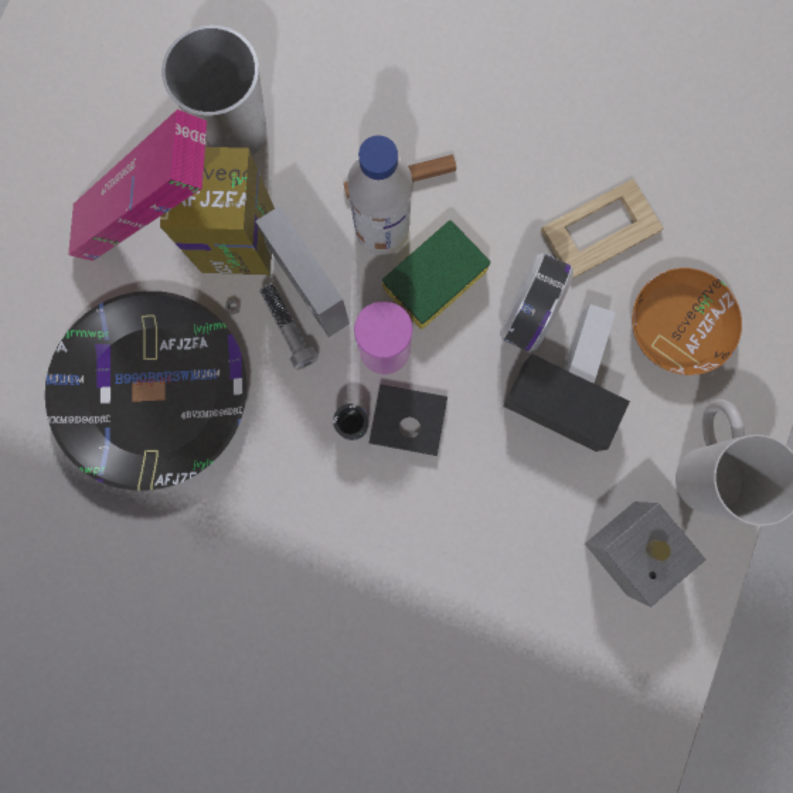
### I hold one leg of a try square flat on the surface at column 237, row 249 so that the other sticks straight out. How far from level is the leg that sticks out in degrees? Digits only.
0

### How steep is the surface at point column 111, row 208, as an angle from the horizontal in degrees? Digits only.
49

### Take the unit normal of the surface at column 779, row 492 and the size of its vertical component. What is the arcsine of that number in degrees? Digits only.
3

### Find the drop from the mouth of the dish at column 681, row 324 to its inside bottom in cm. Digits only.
2

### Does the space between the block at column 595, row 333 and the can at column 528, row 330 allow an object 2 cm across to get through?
Yes

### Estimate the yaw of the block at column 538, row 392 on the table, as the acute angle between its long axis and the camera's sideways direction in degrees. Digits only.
26

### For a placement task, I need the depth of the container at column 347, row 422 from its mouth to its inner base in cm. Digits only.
3

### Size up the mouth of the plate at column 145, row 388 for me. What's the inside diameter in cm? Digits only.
18

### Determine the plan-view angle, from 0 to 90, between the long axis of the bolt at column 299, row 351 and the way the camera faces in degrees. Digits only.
29

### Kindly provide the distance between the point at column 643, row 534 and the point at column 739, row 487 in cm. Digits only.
13

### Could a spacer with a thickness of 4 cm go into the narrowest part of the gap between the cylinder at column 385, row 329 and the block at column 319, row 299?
No

